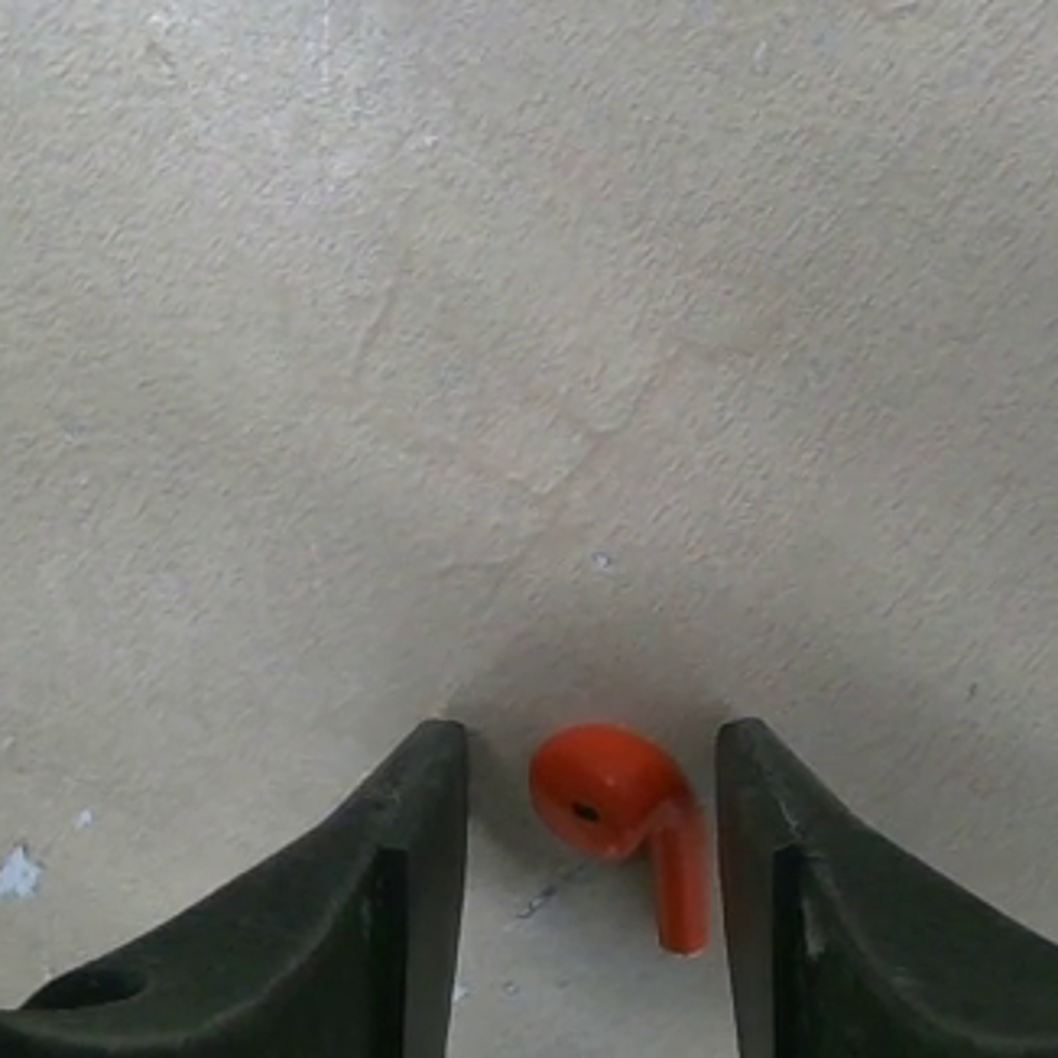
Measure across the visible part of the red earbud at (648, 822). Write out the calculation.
Physical size ≈ 1.3 cm
Endpoints: (609, 860), (686, 786)
Size in the image = sqrt((686 - 609)^2 + (860 - 786)^2) = 107 px
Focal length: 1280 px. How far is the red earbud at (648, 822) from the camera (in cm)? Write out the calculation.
Depth = focal length * physical size / size in the image = 1280 * 1.3 / 107 = 15.6 cm
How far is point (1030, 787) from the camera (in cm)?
15.3
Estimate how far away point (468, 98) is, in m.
0.132
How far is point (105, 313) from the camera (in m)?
0.139
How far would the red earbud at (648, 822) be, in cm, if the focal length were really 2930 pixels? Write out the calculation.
Depth = focal length * physical size / size in the image = 2930 * 1.3 / 107 = 35.6 cm
